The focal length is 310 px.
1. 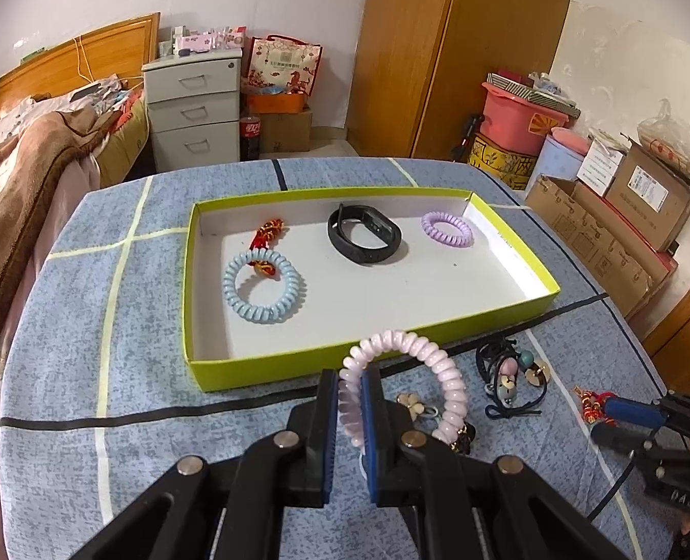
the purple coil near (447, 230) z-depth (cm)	30
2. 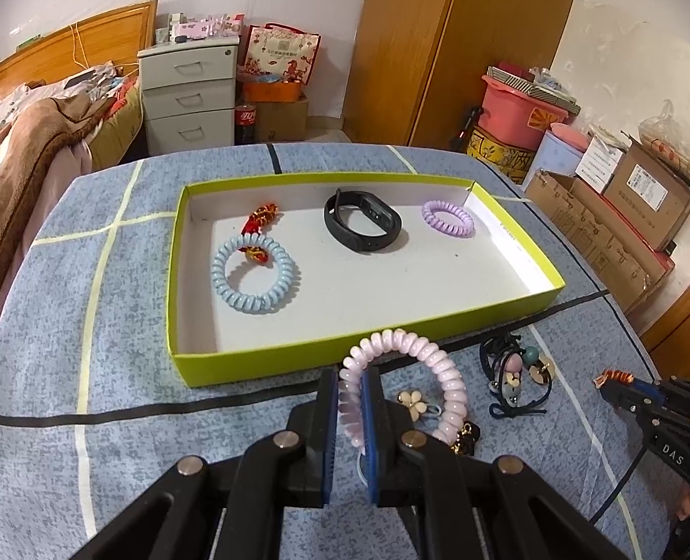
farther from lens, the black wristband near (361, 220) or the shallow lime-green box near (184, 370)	black wristband
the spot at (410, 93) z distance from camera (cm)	96
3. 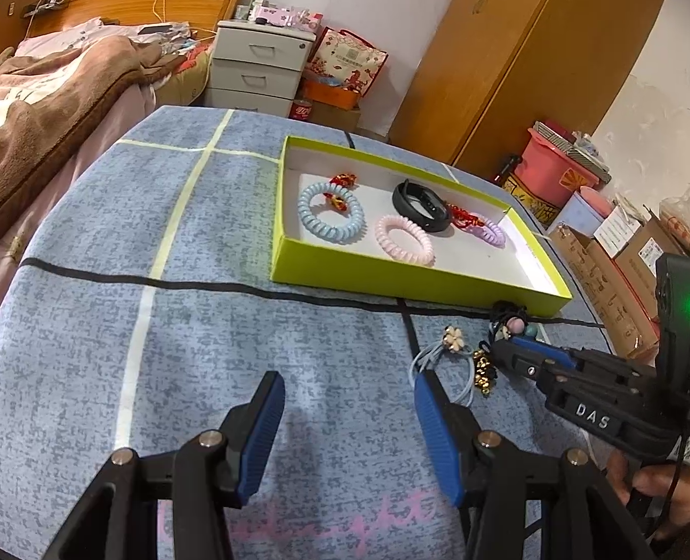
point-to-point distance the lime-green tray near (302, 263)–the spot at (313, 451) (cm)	10
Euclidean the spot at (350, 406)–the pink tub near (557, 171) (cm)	115
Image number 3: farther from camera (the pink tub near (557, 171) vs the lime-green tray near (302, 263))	pink tub
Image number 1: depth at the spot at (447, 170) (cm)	42
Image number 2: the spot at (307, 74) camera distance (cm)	131
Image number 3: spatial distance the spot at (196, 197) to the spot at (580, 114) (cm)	141
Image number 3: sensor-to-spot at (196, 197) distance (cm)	21
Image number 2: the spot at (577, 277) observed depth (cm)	28
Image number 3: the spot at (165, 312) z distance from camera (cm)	14
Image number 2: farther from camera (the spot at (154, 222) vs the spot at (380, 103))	spot at (380, 103)
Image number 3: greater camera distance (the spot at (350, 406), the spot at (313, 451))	spot at (350, 406)
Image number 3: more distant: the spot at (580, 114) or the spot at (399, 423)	spot at (580, 114)
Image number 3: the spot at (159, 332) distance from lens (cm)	13
